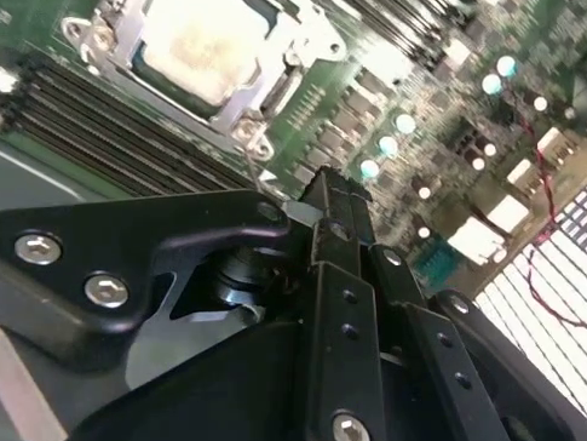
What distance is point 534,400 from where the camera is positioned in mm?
92

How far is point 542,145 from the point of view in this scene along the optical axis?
21.6cm

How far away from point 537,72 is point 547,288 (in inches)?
3.87

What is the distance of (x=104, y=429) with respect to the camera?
5.6 cm

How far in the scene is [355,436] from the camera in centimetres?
6.3

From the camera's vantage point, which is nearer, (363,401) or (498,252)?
(363,401)

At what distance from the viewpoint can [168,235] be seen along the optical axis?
3.44 inches

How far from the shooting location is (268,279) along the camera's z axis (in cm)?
11.1

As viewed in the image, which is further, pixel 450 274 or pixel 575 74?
pixel 450 274

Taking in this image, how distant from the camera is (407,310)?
0.322ft

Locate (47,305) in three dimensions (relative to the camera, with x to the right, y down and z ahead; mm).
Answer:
(-33, 11, 64)

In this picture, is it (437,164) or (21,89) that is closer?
(21,89)

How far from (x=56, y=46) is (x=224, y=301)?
0.16 metres

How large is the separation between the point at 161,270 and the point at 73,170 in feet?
0.54

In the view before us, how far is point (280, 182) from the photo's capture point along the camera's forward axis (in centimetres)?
23.5

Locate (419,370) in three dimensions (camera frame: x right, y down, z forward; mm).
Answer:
(23, 27, 85)

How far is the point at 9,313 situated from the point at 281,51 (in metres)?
0.16
